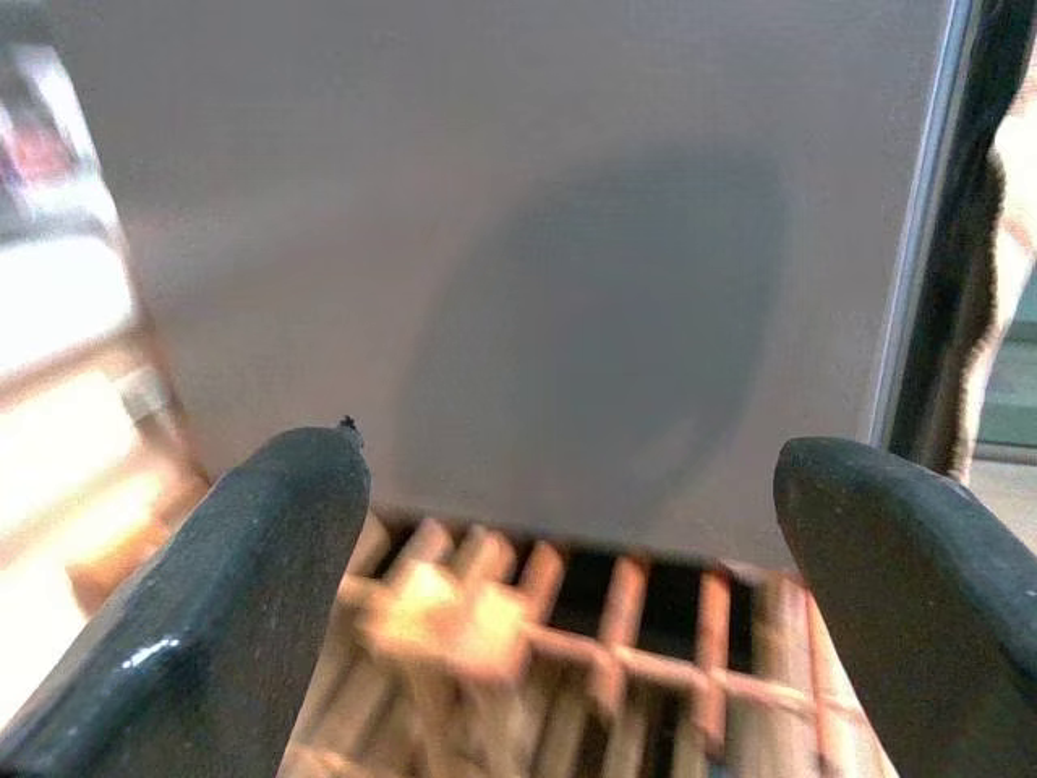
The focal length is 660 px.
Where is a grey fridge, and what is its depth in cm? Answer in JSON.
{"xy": [537, 258], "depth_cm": 29.0}
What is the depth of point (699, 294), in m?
0.277
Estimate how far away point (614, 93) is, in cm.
25.0
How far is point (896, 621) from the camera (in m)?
0.072
